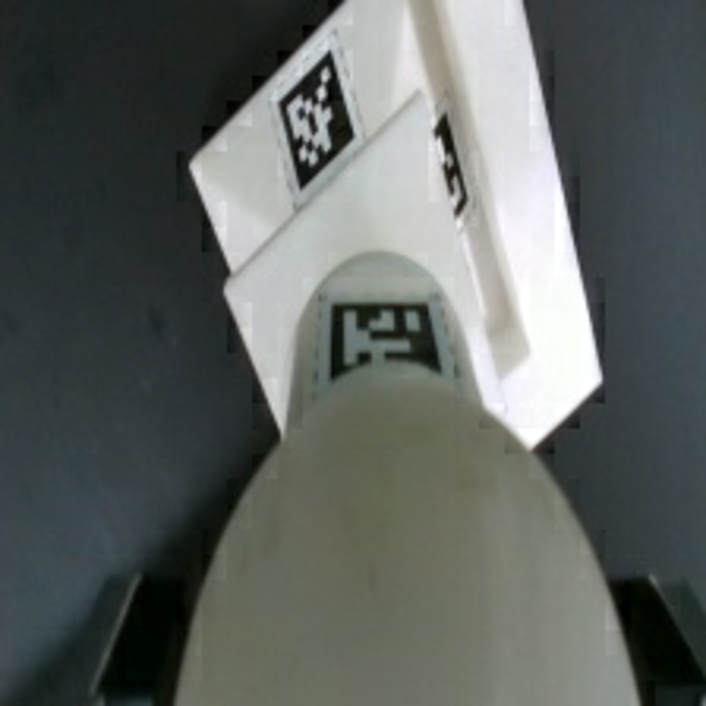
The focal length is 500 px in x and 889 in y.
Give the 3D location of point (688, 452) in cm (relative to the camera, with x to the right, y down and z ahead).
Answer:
(14.9, 2.7, 22.6)

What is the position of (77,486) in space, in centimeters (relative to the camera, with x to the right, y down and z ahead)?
(-11.6, 3.2, 20.6)

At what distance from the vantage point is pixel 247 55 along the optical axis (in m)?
0.175

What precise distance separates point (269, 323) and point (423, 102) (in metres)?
0.051

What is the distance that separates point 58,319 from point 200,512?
6.9 centimetres

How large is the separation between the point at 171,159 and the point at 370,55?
0.246ft

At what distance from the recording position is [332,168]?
16.4 cm

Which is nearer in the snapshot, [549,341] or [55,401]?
[549,341]

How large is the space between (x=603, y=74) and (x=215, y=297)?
15.4 cm

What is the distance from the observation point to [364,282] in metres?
0.120

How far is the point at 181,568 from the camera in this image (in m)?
0.218

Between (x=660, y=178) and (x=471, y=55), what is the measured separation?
0.314ft

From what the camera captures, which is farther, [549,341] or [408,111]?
[549,341]

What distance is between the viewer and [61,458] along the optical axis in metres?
0.203

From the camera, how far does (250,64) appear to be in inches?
6.92

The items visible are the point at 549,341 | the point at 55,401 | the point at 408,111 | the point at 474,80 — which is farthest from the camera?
the point at 55,401

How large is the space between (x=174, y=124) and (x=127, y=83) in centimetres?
1.7

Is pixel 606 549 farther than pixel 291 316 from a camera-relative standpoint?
Yes

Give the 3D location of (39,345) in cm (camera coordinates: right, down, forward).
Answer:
(-12.3, 0.0, 19.2)

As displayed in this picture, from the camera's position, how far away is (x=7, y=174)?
0.178 meters

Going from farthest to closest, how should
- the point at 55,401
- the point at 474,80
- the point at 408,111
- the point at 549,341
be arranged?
the point at 55,401 > the point at 549,341 > the point at 474,80 > the point at 408,111

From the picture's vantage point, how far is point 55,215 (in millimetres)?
182

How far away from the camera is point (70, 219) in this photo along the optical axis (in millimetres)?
183
